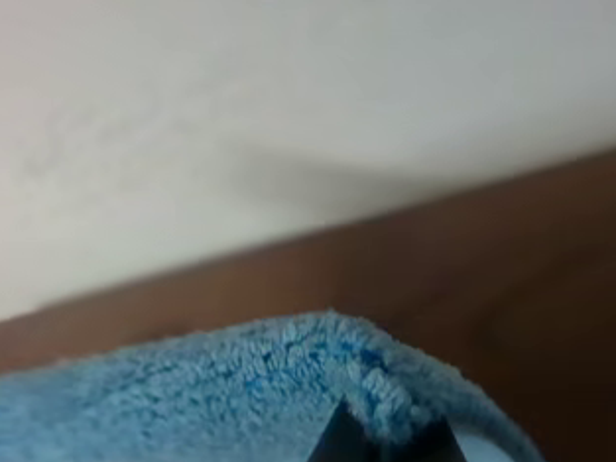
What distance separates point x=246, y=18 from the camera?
15.4 inches
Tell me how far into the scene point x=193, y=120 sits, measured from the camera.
19.1 inches
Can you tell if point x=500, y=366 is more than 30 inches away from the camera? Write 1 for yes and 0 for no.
0
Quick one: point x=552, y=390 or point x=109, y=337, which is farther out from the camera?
point x=109, y=337
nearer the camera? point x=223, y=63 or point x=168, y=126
point x=223, y=63
